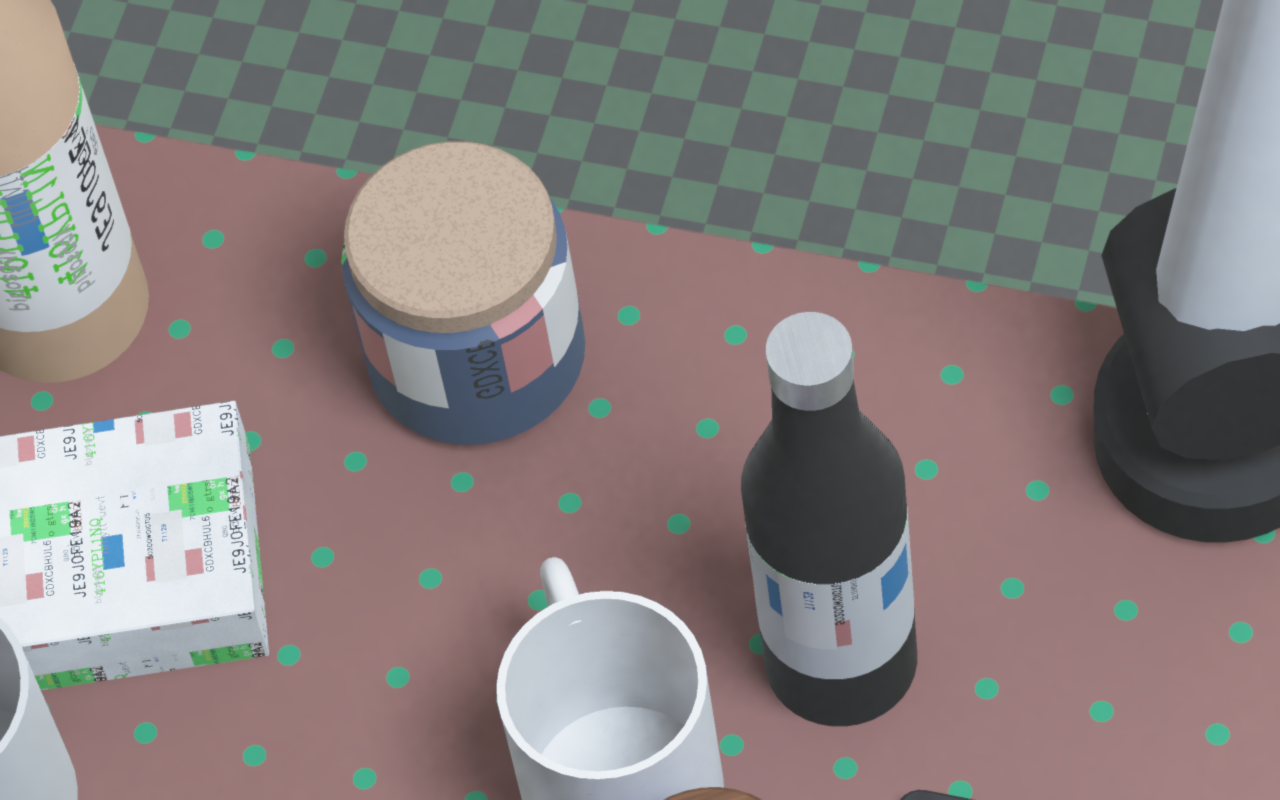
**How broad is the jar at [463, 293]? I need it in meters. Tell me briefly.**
Maybe 0.09 m.

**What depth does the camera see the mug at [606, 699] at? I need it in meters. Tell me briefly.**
Close to 1.74 m.

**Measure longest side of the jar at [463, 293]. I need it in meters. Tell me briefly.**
About 0.12 m, I think.

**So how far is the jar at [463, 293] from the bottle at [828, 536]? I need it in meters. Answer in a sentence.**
That's roughly 0.20 m.

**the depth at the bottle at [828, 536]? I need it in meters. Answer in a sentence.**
I'd estimate 1.61 m.

